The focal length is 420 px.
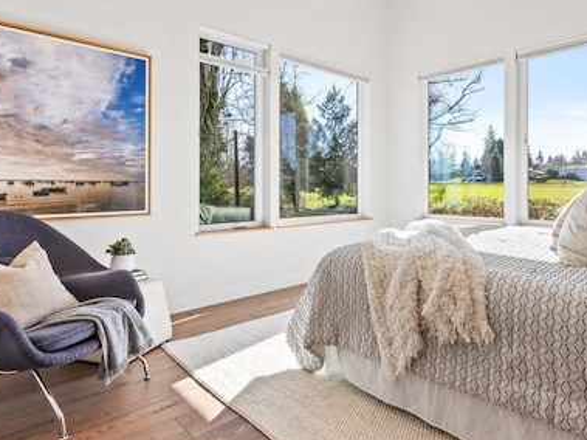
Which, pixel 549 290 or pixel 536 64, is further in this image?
pixel 536 64

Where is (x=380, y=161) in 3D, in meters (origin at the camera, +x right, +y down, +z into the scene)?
(0.98, -0.66, 4.60)

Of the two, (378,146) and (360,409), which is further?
(378,146)

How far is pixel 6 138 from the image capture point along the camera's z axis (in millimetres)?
2662

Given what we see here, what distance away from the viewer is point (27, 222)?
7.96 ft

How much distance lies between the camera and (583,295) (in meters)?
1.32

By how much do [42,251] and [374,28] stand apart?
12.4 ft

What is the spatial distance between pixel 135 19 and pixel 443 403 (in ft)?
10.2

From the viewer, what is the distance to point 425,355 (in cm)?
171

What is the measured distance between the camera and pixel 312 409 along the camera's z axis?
1.93m

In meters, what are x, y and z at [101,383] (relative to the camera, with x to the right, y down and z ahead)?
(-0.95, 0.81, 2.26)

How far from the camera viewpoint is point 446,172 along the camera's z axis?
414 cm

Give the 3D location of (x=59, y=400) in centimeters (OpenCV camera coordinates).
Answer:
(-108, 83, 213)

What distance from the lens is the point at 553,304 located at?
1.36 meters

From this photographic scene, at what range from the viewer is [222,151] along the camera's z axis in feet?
12.0

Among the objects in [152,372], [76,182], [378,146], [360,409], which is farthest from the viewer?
[378,146]

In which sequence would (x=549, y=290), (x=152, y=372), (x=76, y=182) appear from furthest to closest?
(x=76, y=182)
(x=152, y=372)
(x=549, y=290)

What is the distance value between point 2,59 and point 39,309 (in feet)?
5.26

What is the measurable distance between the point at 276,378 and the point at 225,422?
395mm

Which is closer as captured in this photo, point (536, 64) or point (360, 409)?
point (360, 409)

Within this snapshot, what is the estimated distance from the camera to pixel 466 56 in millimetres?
3695

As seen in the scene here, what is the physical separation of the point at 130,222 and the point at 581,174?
3427mm

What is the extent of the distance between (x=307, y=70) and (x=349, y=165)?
109 centimetres
